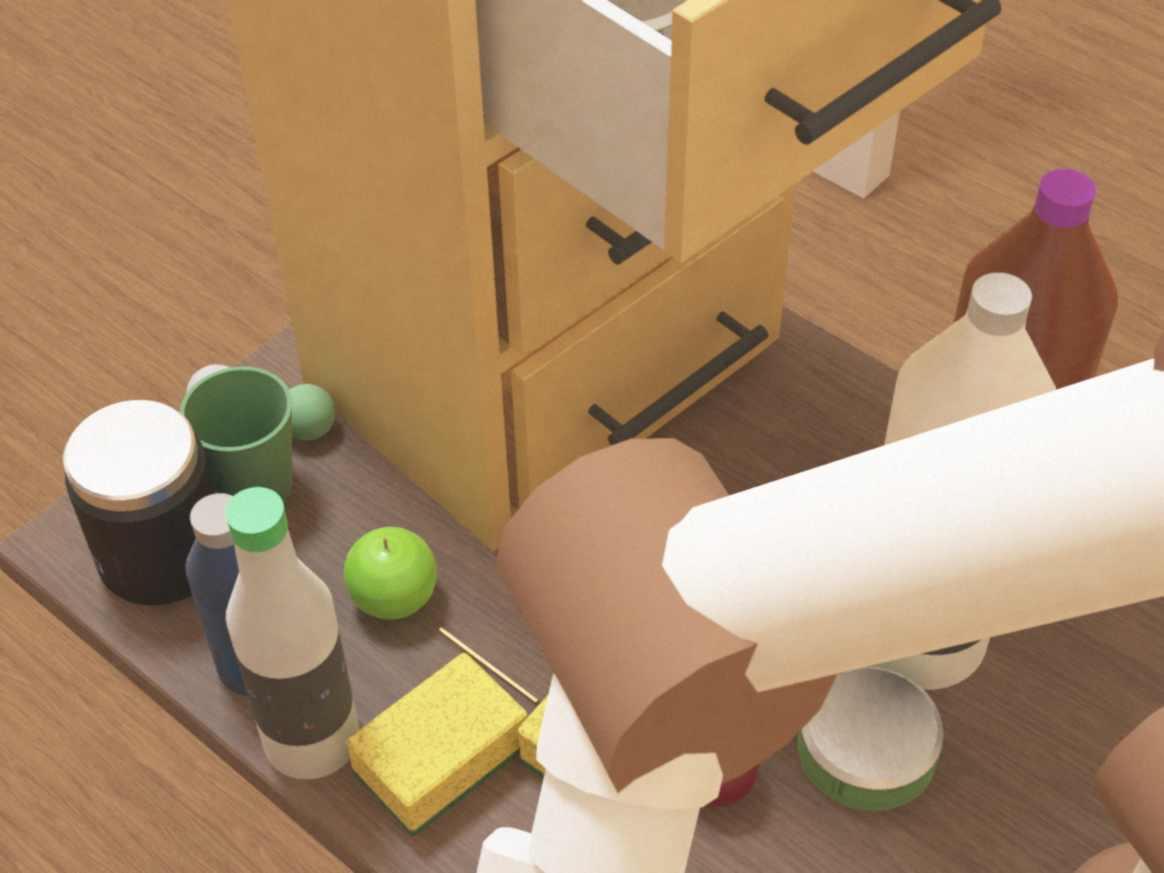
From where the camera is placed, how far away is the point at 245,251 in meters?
2.518

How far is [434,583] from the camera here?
3.706 ft

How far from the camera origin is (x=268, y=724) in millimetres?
1027

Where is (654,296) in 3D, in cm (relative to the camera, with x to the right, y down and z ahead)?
(4.6, -8.9, 111.3)

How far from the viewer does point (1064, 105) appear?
2.708 metres

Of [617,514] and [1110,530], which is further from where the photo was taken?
[617,514]

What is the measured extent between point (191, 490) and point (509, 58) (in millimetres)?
373

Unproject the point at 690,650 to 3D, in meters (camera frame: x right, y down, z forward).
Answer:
(0.042, 0.083, 0.680)

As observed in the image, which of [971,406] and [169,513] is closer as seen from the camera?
[971,406]

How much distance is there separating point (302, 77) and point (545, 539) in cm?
39.2

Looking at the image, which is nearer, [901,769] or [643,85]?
[643,85]

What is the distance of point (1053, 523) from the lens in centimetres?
60.0

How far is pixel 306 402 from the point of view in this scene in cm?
121.5

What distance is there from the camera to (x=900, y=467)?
2.125 ft

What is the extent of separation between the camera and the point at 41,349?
7.867 ft

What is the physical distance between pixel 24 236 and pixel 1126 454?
221.7 cm

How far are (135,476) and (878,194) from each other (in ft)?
5.611
